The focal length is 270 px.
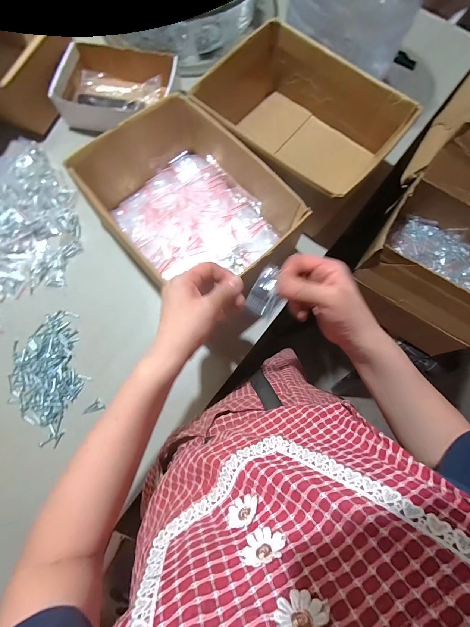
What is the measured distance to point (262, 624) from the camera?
141 millimetres

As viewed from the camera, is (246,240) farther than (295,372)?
Yes

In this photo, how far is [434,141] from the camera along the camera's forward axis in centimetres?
60.2

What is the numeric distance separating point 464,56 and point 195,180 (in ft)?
2.337

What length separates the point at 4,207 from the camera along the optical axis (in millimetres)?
518

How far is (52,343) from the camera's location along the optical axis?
48.6cm

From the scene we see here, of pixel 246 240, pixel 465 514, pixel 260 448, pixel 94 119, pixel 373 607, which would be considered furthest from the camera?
pixel 94 119

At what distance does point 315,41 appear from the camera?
49.3cm

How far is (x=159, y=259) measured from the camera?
0.502m

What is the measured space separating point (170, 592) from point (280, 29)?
0.780 metres

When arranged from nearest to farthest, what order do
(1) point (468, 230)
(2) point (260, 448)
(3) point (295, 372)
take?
(2) point (260, 448), (3) point (295, 372), (1) point (468, 230)

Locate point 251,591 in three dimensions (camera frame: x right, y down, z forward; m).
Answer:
(0.010, 0.162, 0.160)

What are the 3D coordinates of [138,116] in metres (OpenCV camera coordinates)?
(-0.165, -0.334, 0.465)

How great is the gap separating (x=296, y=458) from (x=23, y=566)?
257 millimetres

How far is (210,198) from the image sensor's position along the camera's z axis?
1.731ft

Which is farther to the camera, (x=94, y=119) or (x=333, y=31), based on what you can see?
(x=94, y=119)

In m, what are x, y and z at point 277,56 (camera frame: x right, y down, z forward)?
(0.085, -0.510, 0.543)

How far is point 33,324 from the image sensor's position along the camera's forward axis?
1.644 feet

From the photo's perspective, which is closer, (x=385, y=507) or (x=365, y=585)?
(x=365, y=585)

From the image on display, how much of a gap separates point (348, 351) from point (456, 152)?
519 mm

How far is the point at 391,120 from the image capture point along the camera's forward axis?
1.614ft

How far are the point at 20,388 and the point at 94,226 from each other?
32.8 centimetres

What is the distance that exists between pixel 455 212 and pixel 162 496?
2.622 ft
